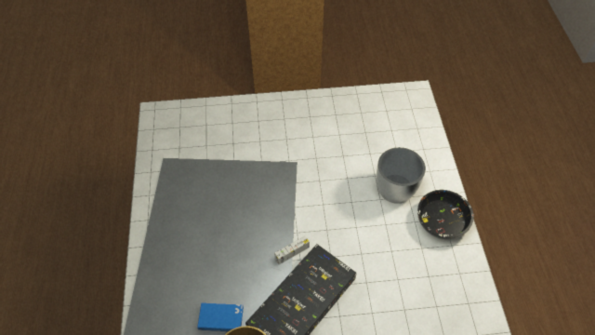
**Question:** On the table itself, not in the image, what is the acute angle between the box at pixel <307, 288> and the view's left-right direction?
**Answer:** About 50 deg

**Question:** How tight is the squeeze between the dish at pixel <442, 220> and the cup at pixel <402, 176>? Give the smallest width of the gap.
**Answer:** About 14 millimeters

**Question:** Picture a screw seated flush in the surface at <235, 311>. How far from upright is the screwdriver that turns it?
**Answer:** About 0 deg

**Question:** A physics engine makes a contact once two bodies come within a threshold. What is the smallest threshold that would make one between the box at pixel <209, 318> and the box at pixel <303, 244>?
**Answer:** About 93 millimeters

